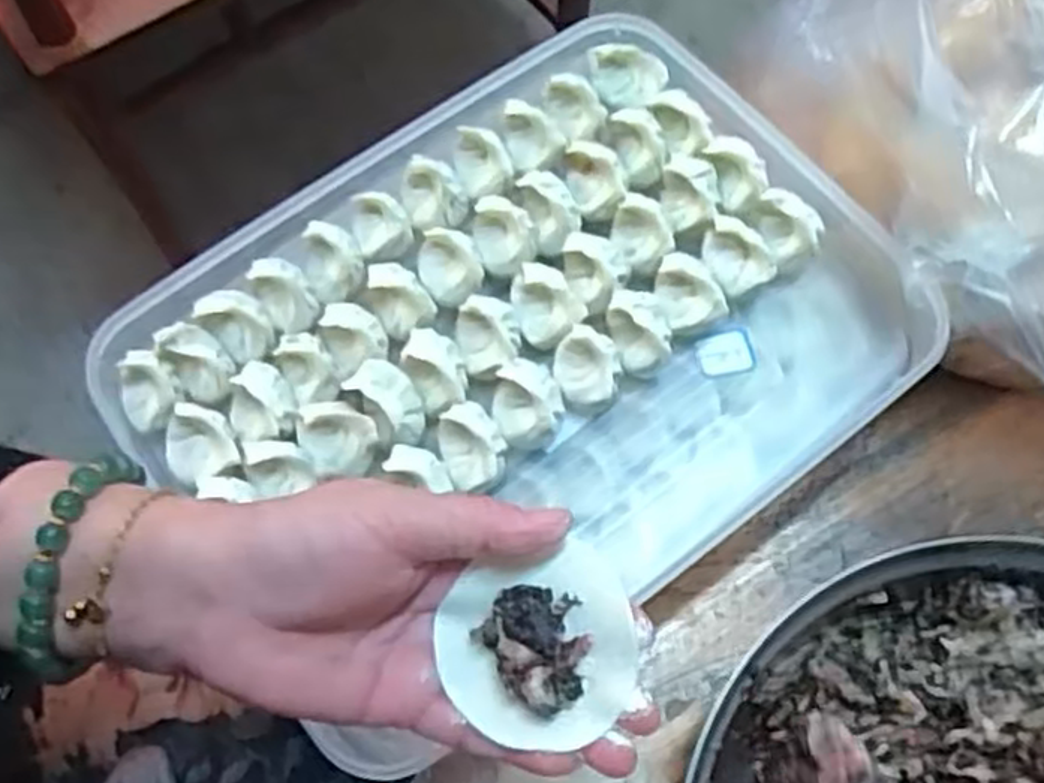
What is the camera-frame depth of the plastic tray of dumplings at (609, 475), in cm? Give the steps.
Edges: (146, 471), (730, 82)
Actual span across the view ~ 33.6 cm
Apparent span = sqrt((730 - 146)**2 + (471 - 82)**2) = 702 px
Focal length ~ 1020 px
Depth = focal length * actual span / apparent span = 1020 * 33.6 / 702 = 48.8 cm
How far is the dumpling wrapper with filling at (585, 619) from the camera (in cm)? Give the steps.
Edges: (567, 538), (566, 753)
Actual span across the view ~ 7.3 cm
Apparent span = sqrt((567 - 566)**2 + (753 - 538)**2) = 215 px
Depth = focal length * actual span / apparent span = 1020 * 7.3 / 215 = 34.6 cm
